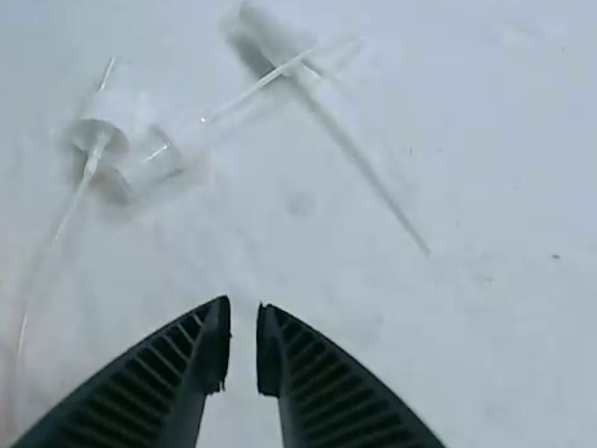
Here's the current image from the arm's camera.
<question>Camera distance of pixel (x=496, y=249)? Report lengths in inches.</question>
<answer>About 9.5 in</answer>
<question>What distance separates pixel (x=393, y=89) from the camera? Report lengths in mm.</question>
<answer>About 282 mm</answer>
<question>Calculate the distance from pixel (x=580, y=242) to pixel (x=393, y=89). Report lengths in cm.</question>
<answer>About 10.7 cm</answer>
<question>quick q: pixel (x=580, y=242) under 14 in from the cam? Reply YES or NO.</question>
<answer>YES</answer>
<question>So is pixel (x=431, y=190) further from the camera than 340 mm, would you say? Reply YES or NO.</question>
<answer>NO</answer>
